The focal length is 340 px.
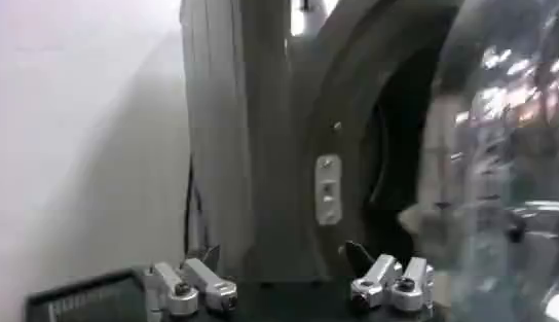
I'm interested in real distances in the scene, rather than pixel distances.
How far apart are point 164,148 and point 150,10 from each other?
0.404m

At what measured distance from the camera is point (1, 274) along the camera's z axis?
0.868 m

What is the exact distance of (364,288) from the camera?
0.146 metres

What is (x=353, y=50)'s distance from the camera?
1.320 feet

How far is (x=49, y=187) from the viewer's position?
90.7 centimetres

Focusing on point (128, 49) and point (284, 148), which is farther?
point (128, 49)

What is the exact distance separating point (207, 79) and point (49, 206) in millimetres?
644

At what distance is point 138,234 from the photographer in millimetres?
1015

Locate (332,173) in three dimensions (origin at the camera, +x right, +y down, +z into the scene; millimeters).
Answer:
(63, 15, 410)

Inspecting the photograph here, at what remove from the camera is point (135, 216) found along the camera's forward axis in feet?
3.307

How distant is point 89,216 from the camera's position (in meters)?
0.953

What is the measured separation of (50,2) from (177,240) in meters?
0.748

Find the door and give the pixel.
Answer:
[517,164]

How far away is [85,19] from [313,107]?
0.845 metres

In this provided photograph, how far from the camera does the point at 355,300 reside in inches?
5.68

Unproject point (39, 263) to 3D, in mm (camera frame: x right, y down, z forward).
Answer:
(-660, 282, 900)

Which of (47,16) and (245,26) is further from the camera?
(47,16)
